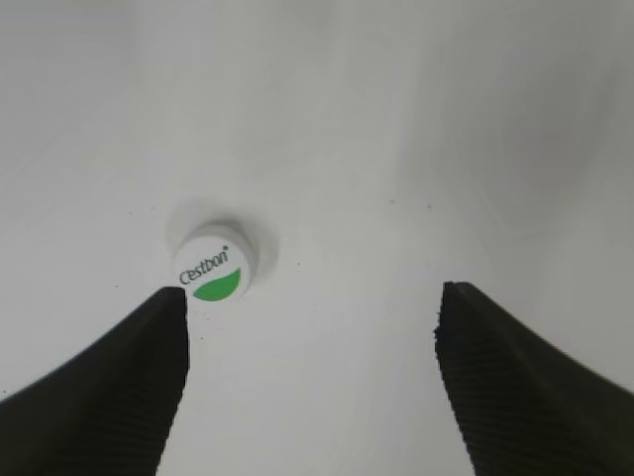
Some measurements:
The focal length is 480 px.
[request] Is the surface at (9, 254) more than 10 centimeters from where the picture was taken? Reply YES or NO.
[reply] YES
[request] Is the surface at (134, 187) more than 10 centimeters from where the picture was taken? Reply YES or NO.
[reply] YES
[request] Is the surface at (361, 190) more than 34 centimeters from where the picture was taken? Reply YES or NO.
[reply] NO
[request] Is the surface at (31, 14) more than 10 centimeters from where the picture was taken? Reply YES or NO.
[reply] YES
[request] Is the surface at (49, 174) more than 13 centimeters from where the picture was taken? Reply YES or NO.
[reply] YES
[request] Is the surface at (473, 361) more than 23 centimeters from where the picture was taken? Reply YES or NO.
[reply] NO
